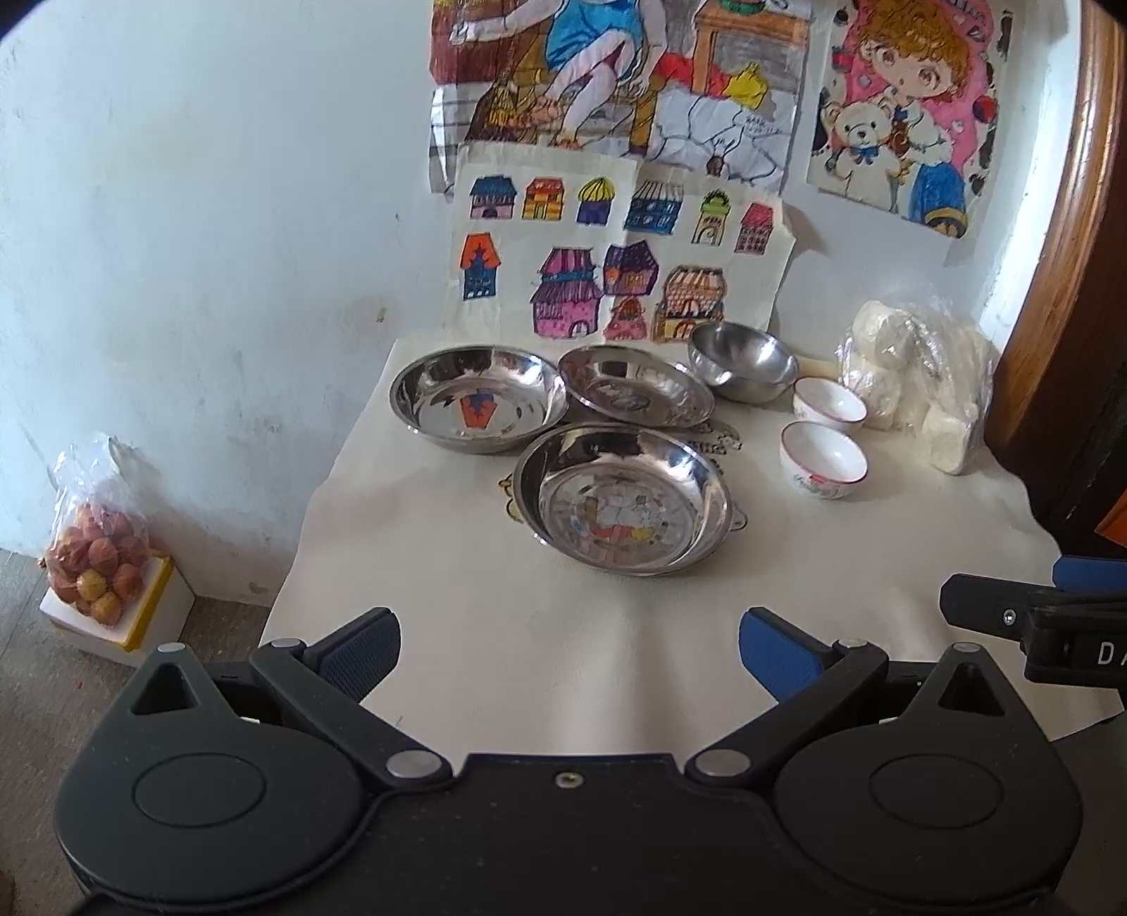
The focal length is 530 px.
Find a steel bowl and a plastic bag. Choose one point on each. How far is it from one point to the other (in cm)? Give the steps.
Steel bowl: at (627, 500), depth: about 40.1 cm
Plastic bag: at (921, 367), depth: about 45.9 cm
Difference across the image: about 36.0 cm
Depth difference = 45.9 - 40.1 = 5.8 cm
Distance = sqrt(difference across the image^2 + depth difference^2) = sqrt(36.0^2 + 5.8^2) = 36.5 cm
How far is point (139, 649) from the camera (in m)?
0.733
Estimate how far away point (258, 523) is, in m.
0.805
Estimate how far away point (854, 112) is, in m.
0.391
